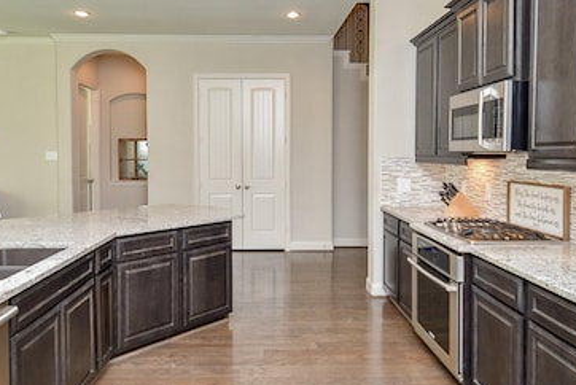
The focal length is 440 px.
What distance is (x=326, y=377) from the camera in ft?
9.21

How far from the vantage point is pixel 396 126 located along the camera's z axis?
4.16 m

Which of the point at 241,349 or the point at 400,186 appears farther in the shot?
the point at 400,186

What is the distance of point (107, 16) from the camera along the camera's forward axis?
483 centimetres

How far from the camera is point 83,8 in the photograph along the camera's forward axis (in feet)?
14.9

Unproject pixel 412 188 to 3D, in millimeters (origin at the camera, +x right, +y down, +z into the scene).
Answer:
(1147, -51, 4215)

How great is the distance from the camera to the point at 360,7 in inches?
214

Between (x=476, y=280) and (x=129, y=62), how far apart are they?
673 centimetres

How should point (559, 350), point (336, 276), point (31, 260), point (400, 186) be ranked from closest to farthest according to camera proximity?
point (559, 350) → point (31, 260) → point (400, 186) → point (336, 276)

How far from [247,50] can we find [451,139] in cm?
349

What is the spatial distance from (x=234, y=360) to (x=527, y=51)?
2535 millimetres

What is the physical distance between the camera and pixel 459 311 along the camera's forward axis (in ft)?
8.44

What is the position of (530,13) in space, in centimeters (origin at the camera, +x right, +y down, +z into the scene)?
(126, -94, 233)

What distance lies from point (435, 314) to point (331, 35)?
13.3 feet

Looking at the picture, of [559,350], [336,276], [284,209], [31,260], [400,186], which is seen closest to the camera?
[559,350]

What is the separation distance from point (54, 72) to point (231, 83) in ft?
8.01

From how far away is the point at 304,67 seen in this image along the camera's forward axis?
595 cm

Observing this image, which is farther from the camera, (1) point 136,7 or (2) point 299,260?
(2) point 299,260

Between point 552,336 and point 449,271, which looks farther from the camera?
point 449,271

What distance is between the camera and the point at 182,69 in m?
5.81

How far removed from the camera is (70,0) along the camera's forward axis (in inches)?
169

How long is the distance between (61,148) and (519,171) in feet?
18.0

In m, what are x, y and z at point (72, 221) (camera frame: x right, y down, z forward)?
(-1.57, 0.21, 3.16)
